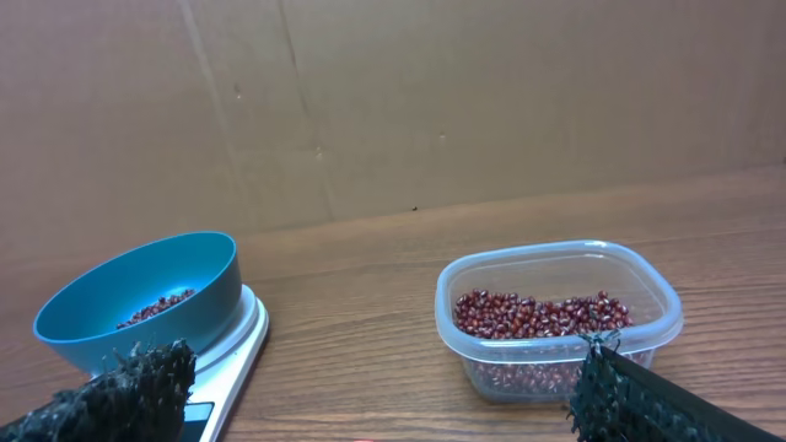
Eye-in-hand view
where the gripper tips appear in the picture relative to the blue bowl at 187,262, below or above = below
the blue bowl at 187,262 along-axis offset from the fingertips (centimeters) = 30.6
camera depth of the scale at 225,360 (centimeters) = 35.8
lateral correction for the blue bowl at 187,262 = left
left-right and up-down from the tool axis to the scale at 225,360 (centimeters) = left 15.0, down 19.4
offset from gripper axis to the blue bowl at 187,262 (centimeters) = left 22.6, down 15.4
